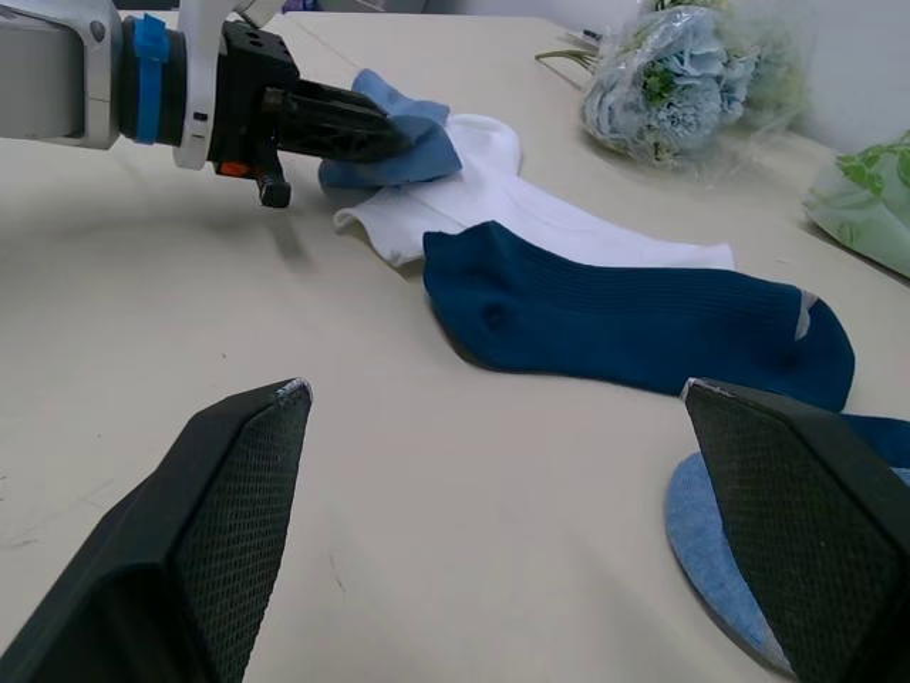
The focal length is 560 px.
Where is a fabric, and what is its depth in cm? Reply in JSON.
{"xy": [532, 312], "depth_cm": 25.3}
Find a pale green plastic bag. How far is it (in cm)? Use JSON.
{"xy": [858, 199], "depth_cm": 37.0}
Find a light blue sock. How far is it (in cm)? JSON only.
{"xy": [431, 160], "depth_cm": 31.7}
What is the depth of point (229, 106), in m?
0.238
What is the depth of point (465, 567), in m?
0.166
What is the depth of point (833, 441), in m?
0.069
